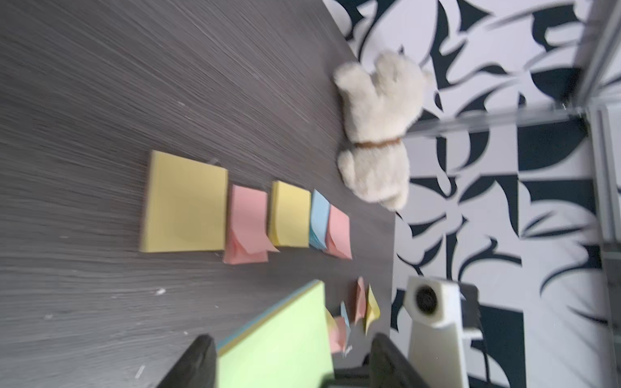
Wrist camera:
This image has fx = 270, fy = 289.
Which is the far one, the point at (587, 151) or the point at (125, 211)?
point at (587, 151)
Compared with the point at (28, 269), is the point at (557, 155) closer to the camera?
no
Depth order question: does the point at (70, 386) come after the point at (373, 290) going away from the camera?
no
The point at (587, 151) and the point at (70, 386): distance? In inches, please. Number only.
40.1
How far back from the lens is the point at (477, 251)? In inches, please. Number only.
30.9
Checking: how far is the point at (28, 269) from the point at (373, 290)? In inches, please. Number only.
24.4
